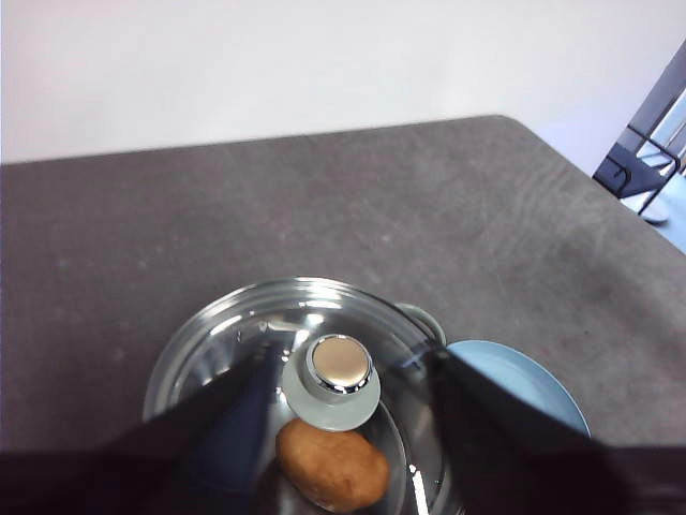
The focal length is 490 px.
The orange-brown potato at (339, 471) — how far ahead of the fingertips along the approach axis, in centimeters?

About 17.1 cm

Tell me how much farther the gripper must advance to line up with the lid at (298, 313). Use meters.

About 0.273 m

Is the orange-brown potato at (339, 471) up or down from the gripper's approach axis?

Down

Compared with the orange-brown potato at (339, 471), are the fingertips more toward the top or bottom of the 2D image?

Top

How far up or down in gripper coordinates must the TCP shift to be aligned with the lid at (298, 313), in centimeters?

12.6 cm down

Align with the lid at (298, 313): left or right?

Left

